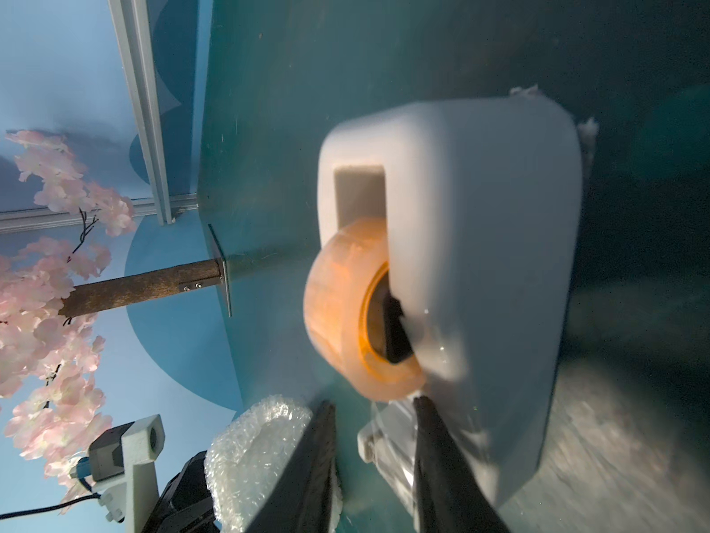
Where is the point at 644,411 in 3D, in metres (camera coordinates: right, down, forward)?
(0.073, 0.034, 0.073)

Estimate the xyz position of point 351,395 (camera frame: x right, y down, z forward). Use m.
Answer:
(-0.002, 0.082, 0.207)

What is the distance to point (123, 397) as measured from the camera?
0.77m

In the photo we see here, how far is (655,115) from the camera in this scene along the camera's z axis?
6.1 cm

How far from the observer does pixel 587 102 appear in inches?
2.77

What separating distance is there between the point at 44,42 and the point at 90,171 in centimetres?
30.7

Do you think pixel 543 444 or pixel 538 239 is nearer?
pixel 538 239

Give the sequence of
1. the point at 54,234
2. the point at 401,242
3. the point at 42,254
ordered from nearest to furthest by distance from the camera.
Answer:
the point at 401,242
the point at 42,254
the point at 54,234

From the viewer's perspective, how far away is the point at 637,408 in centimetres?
7.4

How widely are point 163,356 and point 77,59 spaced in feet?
2.12

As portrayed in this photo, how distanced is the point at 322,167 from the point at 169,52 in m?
0.49

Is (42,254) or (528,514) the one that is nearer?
(528,514)

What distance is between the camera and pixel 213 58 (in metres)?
0.38

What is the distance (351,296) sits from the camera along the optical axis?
6.9cm

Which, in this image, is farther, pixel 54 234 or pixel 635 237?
pixel 54 234

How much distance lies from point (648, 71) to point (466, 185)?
4.9cm

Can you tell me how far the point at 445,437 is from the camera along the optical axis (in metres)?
0.08

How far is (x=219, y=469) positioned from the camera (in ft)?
0.80

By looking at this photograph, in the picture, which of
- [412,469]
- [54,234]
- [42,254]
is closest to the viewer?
[412,469]

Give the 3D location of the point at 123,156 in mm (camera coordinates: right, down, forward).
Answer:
(-472, -211, 621)

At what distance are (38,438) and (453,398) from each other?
1.876 feet

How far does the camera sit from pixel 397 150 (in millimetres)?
57

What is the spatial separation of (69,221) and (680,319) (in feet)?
3.30
